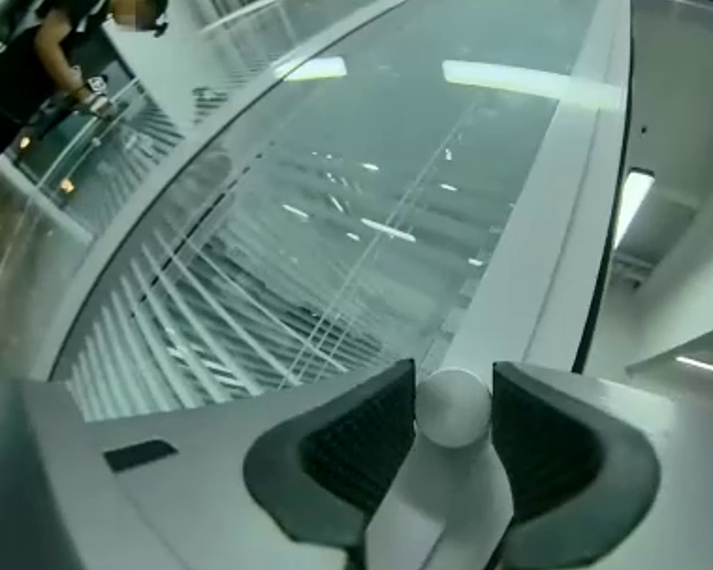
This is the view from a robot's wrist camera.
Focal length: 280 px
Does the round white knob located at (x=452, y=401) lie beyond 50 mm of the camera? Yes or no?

yes

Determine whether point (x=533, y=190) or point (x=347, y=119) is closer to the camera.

point (x=533, y=190)

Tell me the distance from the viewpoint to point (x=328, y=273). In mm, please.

198

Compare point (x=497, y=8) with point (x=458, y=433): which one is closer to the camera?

point (x=458, y=433)

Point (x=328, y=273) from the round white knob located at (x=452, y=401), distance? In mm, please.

119

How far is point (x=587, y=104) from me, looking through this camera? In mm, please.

128

